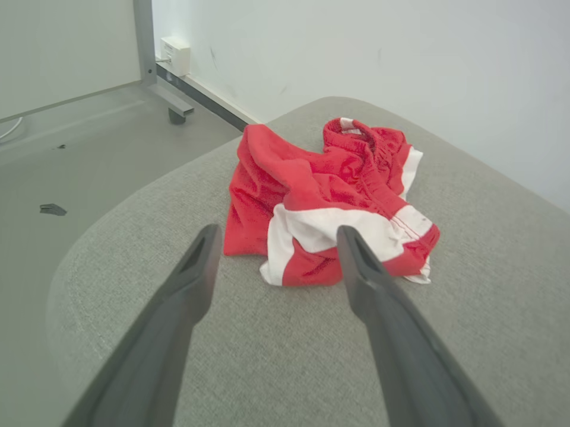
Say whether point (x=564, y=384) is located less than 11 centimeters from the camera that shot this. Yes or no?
No.
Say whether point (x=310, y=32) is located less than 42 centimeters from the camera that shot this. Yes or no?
No.
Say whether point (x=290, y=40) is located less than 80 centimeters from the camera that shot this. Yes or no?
Yes.
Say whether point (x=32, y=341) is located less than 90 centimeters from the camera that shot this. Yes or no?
Yes.
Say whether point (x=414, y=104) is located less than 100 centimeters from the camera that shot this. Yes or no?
Yes.
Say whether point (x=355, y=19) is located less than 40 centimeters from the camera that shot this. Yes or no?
No.
